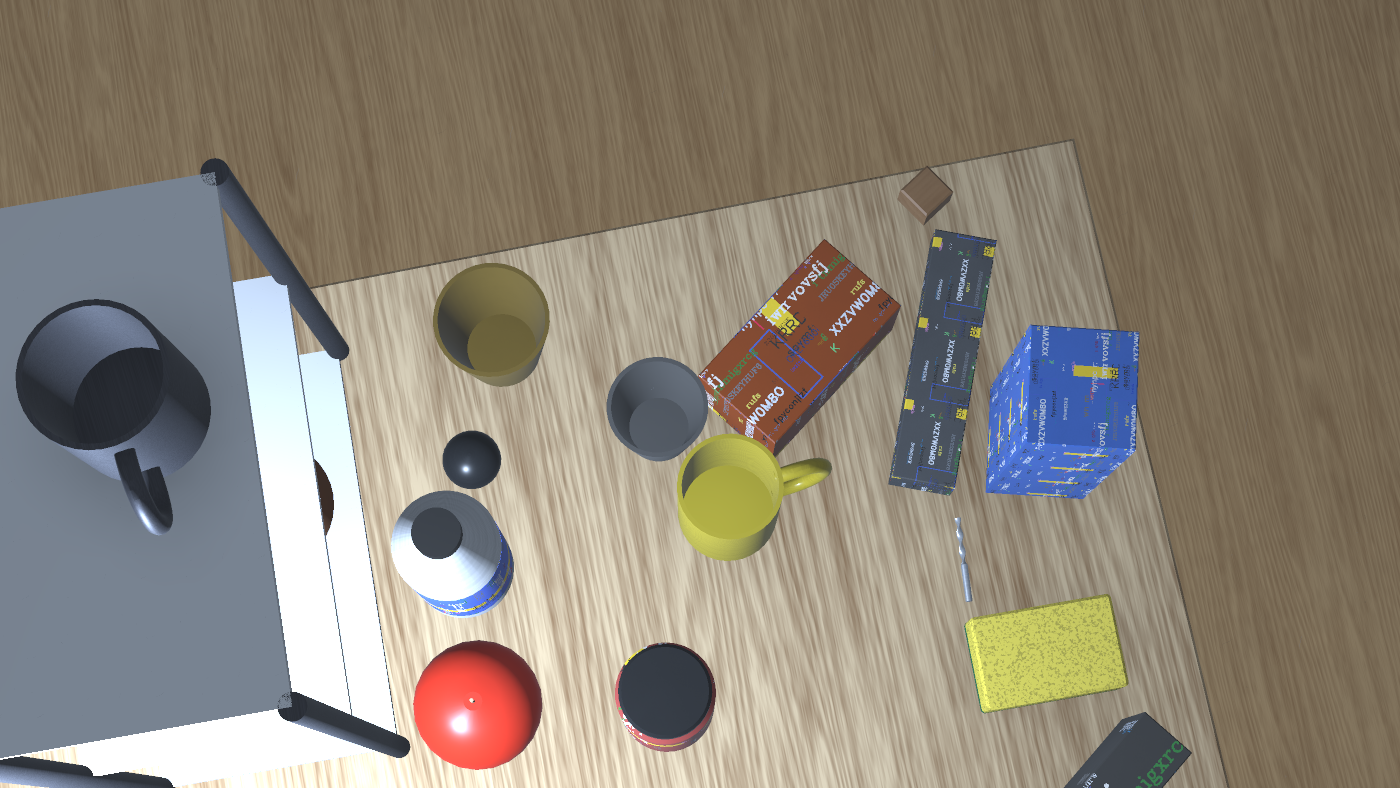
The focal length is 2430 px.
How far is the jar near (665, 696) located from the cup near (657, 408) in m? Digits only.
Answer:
0.24
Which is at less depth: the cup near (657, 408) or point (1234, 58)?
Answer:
cup near (657, 408)
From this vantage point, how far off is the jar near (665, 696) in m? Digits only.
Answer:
1.49
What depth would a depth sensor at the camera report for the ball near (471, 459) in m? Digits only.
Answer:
1.62
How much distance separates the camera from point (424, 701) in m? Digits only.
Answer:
1.56
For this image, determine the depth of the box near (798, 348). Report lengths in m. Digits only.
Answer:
1.59
